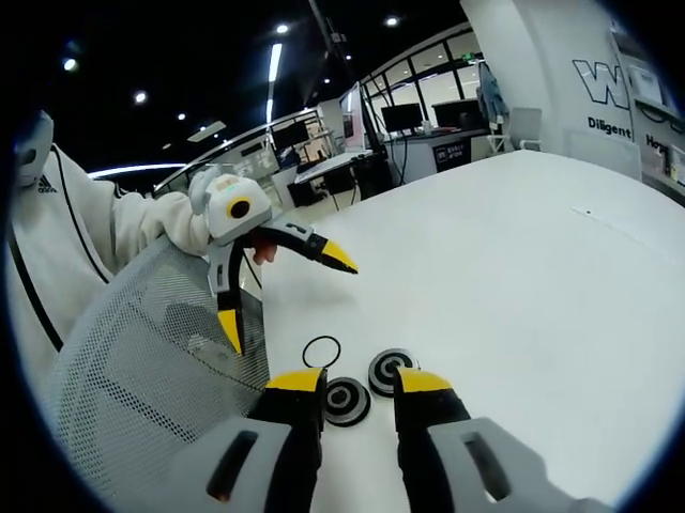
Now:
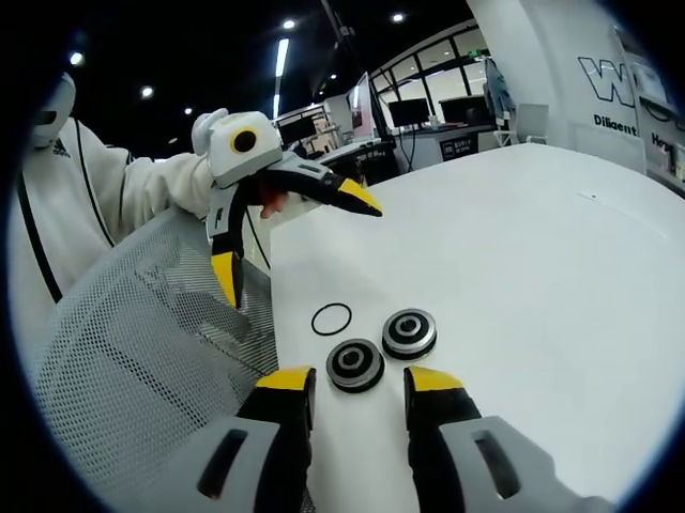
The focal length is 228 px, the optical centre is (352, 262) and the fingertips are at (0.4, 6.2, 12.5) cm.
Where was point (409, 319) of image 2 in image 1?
[393, 359]
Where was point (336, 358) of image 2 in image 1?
[326, 396]
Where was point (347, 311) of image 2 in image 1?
[336, 344]
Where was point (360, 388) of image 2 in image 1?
[349, 423]
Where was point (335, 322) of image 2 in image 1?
[325, 355]
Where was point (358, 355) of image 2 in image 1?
[345, 394]
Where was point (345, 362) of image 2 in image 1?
[333, 401]
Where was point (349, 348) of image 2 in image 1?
[337, 387]
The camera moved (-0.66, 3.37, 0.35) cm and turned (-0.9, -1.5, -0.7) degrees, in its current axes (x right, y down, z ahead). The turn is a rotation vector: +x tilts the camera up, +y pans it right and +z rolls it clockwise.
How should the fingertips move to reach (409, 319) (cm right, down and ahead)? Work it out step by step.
Match in image 1: (393, 359)
Lens distortion: too large to triangulate
Estimated depth ≈ 16.9 cm
Right of the camera ≈ 4.4 cm
Down from the camera ≈ 4.4 cm
Offset = (right, down, depth) − fingertips = (4.4, 4.4, 16.9) − (0.4, 6.2, 12.5) = (4.0, -1.8, 4.4) cm
Between the fingers? no
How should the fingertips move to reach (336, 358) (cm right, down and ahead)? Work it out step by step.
Match in image 1: (326, 396)
Lens distortion: too large to triangulate
Estimated depth ≈ 16.0 cm
Right of the camera ≈ -1.2 cm
Down from the camera ≈ 7.2 cm
Offset = (right, down, depth) − fingertips = (-1.2, 7.2, 16.0) − (0.4, 6.2, 12.5) = (-1.6, 1.0, 3.5) cm
Between the fingers? no
